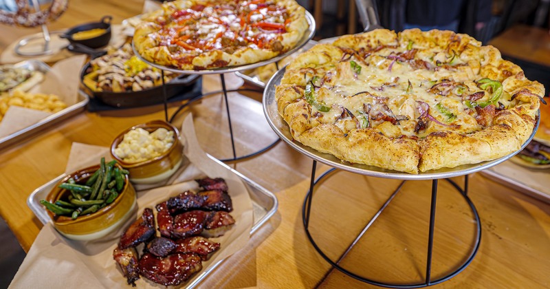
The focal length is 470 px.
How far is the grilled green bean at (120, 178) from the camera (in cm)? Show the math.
Edges: (118, 167), (119, 192)
True size ≈ 4.1 cm
Size in the image = √((119 - 118)² + (192 - 167)²) = 25 px
Distance = focal length · true size / size in the image = 470 · 4.1 / 25 = 77.1 cm
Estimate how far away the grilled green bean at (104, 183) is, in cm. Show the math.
Edges: (107, 164), (101, 199)
True size ≈ 5.9 cm
Size in the image = √((107 - 101)² + (199 - 164)²) = 36 px
Distance = focal length · true size / size in the image = 470 · 5.9 / 36 = 77.0 cm
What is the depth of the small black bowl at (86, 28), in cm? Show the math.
Edges: (60, 36), (112, 18)
True size ≈ 16.1 cm
Size in the image = √((112 - 60)² + (36 - 18)²) = 55 px
Distance = focal length · true size / size in the image = 470 · 16.1 / 55 = 137.6 cm
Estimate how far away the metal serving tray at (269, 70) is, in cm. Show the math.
Edges: (237, 76), (317, 42)
True size ≈ 21.2 cm
Size in the image = √((317 - 237)² + (76 - 42)²) = 87 px
Distance = focal length · true size / size in the image = 470 · 21.2 / 87 = 114.5 cm
